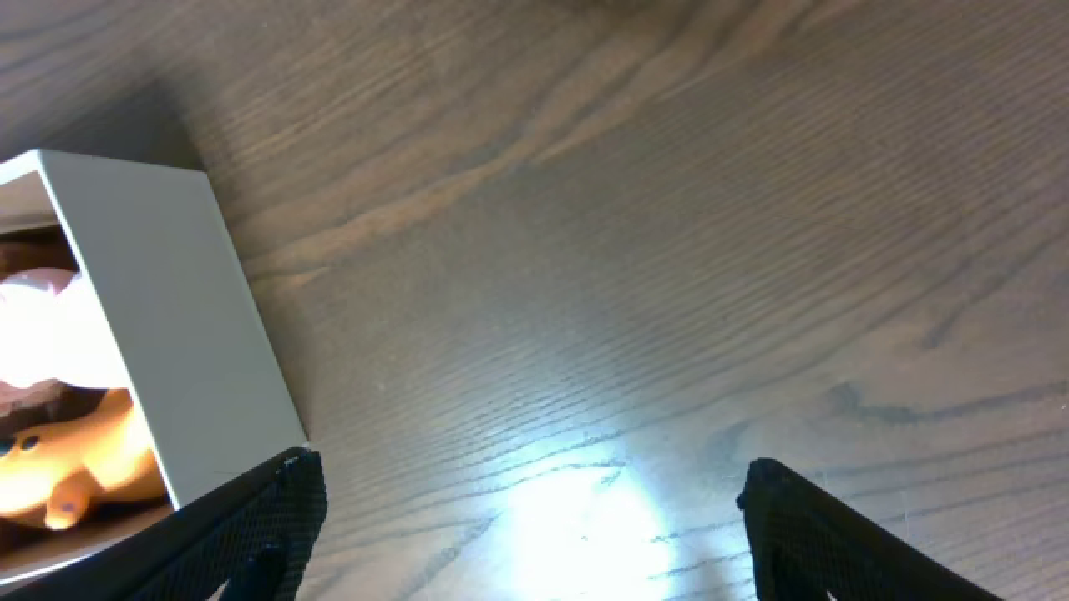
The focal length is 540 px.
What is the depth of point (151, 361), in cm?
25.4
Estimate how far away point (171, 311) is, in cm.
27.6
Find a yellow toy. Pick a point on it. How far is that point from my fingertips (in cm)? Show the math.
Where the fingertips would meet: at (528, 497), depth ≈ 9.5 cm
Yellow toy: at (79, 461), depth ≈ 29.5 cm
Forward = object depth - fingertip depth = 29.5 - 9.5 = 20.0 cm
Right of the fingertips ≈ -24.7 cm
Down from the fingertips ≈ 5.5 cm
Straight-line distance = √(forward² + right² + down²) = √(20.0² + (-24.7)² + 5.5²) = 32.3 cm
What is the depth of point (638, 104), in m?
0.291
